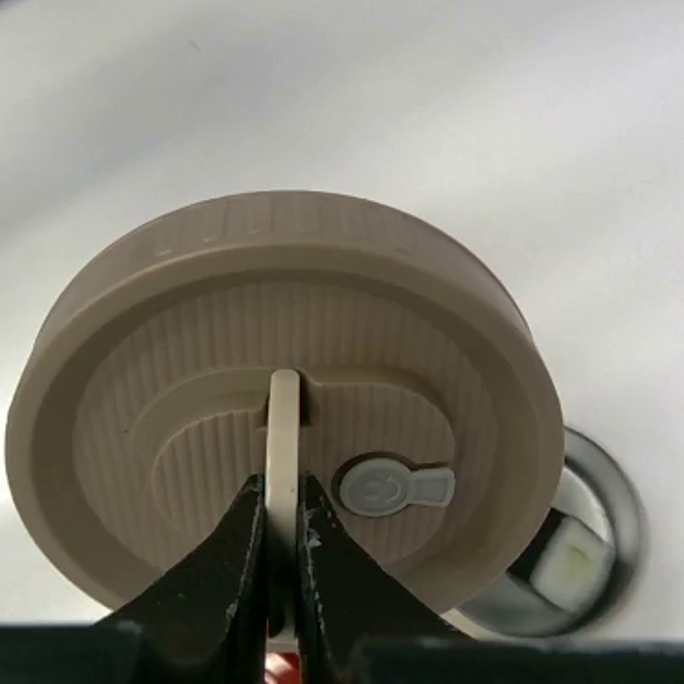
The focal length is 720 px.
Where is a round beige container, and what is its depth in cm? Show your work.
Location: (138, 410)
Edges: (16, 395), (558, 404)
Apparent span = √((558 - 16)² + (404 - 395)²) = 542 px
Physical span ≈ 10.7 cm
Distance = focal length · physical span / apparent span = 720 · 10.7 / 542 = 14.2 cm
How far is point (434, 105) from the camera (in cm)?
48.3
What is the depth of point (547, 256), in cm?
43.9
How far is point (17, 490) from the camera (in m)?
0.149
